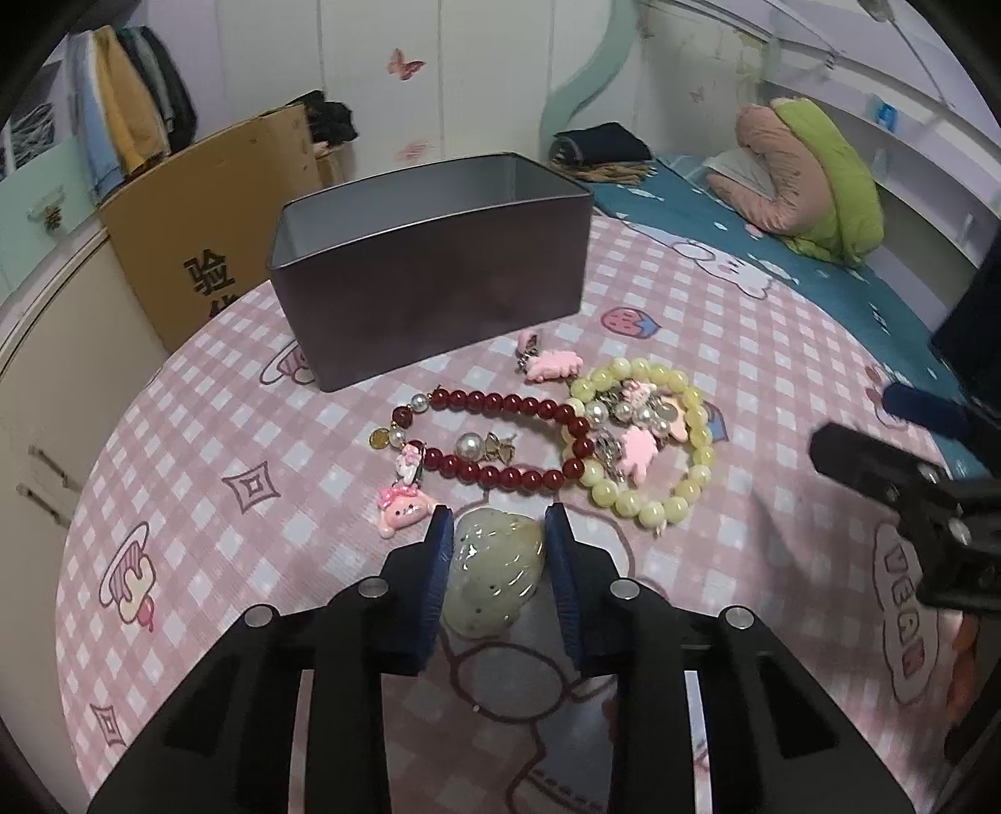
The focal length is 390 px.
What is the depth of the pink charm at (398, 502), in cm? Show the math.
Physical span ≈ 1.6 cm
Edges: (390, 486), (411, 525)
Span in pixels = sqrt((411 - 390)^2 + (525 - 486)^2) = 44 px
Depth = focal length * physical span / span in pixels = 390 * 1.6 / 44 = 14.2 cm
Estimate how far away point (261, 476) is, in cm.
14.2
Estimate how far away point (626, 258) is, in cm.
24.4
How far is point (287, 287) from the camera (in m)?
0.124
